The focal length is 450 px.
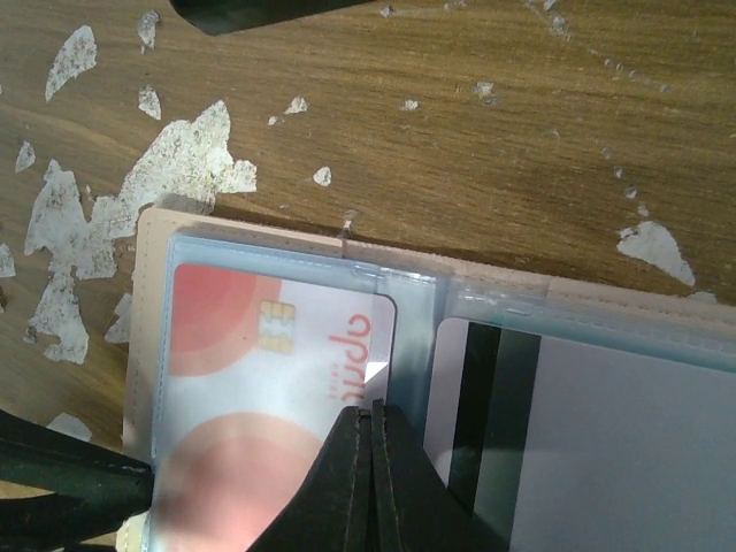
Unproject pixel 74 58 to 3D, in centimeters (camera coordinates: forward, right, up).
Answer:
(13.3, -8.9, 6.6)

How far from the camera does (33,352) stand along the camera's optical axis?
5.85 inches

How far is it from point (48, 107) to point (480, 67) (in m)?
0.133

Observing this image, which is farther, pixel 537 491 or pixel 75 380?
pixel 75 380

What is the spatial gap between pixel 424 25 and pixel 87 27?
0.104 metres

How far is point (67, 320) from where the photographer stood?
141 mm

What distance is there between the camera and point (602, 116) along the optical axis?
80 mm

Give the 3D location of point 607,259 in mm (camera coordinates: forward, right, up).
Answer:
(81, 43, 3)

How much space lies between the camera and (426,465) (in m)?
0.067

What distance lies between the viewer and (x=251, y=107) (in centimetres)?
10.9

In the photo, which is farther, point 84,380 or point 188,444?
point 84,380

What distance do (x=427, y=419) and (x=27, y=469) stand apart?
0.090m

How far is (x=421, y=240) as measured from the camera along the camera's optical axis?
9.5 centimetres

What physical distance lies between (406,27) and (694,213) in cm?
6.5

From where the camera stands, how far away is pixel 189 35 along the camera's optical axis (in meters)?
0.116

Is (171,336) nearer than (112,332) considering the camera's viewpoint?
Yes

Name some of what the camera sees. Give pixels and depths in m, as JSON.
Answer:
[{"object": "pale card", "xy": [610, 450], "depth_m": 0.072}]

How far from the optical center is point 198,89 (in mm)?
116
